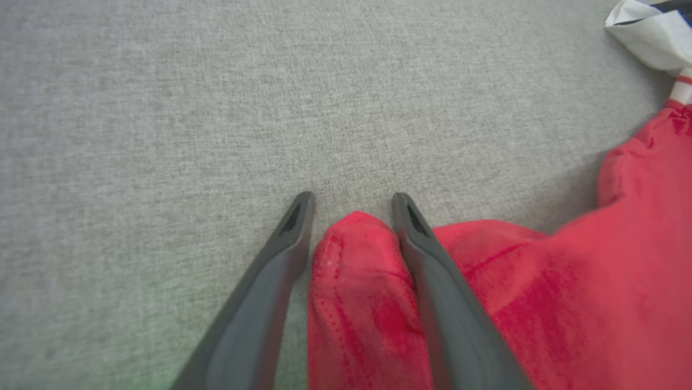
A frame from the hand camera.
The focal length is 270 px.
### How far into the scene is point (234, 231), counting from the camera (cm)?
8.4

### depth from camera for point (308, 225)
(in cm)
8.6

### Estimate the depth separation of point (507, 137) relative to point (184, 181). (in cm)
3.2

### Point (366, 195) — depth (cm)?
9.6

